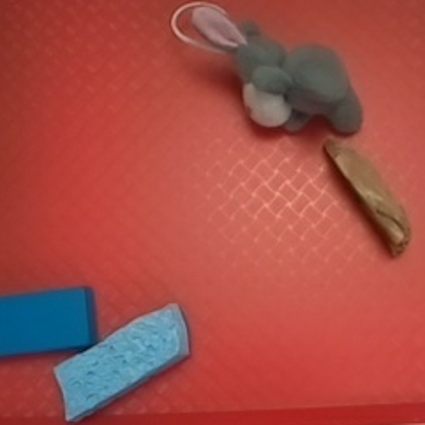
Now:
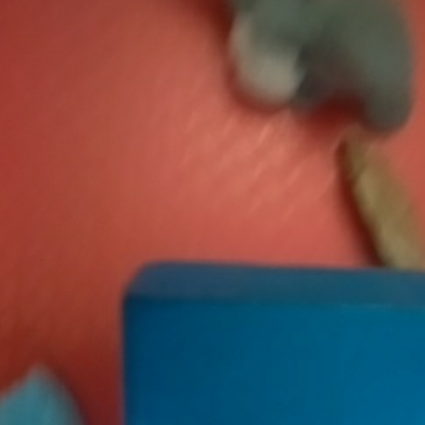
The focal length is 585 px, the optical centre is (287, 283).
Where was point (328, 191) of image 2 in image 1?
[322, 175]
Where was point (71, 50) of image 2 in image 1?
[151, 124]
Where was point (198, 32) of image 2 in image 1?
[224, 99]
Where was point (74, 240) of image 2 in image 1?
[171, 236]
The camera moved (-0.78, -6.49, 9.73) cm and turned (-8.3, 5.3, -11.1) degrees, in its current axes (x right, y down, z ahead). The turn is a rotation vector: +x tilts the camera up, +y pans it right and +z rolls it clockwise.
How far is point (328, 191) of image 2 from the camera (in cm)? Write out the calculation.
In image 1: (322, 175)
Lens distortion: small
With the camera's turn undone = (322, 175) rotated by (8.3, -5.3, 11.1) degrees = (298, 89)
Shift in y = 89 − 191 = -102 px
Pixels from centre = 89 − 283 = -194 px
Depth = (focal length × move down − pixels from centre × move ahead) / shift = (585 × (-6.49) − (-194) × 9.73) / (-102) = (-3796.65 − (-1887.62)) / (-102) = -1909.03 / (-102) = 18.7 cm
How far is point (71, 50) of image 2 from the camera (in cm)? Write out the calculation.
In image 1: (151, 124)
Lens distortion: too large to triangulate
Depth by eye ≈ 17.9 cm
